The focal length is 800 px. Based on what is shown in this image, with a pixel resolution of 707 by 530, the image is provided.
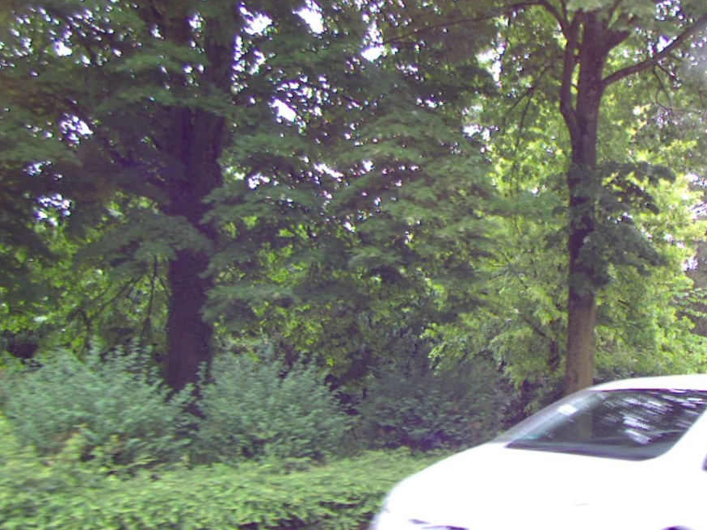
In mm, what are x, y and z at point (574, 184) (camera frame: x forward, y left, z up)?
(10818, -2961, 1015)

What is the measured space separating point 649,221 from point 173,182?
42.3ft

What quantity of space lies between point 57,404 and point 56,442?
35 cm

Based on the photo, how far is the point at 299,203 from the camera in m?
9.62

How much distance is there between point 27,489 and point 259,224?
663 centimetres

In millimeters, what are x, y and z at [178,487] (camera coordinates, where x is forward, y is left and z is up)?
(6775, 1526, -1856)

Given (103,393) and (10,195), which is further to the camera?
(10,195)

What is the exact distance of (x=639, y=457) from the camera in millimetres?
4643

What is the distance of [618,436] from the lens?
17.3 feet

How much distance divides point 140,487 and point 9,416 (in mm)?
1790

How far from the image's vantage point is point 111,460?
7.12 m

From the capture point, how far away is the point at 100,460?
724 centimetres

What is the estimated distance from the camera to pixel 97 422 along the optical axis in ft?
23.4

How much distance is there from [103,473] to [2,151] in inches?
168

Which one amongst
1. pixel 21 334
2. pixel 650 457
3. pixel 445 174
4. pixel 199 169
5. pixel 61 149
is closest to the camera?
pixel 650 457

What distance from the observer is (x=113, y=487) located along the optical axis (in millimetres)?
6591

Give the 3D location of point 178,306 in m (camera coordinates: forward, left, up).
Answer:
(13.36, 2.91, -0.70)

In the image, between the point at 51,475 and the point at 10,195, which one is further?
the point at 10,195

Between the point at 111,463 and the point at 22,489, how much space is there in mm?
1056

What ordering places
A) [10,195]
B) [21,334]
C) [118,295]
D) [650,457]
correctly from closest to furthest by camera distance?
[650,457], [10,195], [118,295], [21,334]

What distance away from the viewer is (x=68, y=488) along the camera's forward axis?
6385 millimetres

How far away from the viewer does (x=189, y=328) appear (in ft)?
43.9

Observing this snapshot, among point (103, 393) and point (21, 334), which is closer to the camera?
point (103, 393)
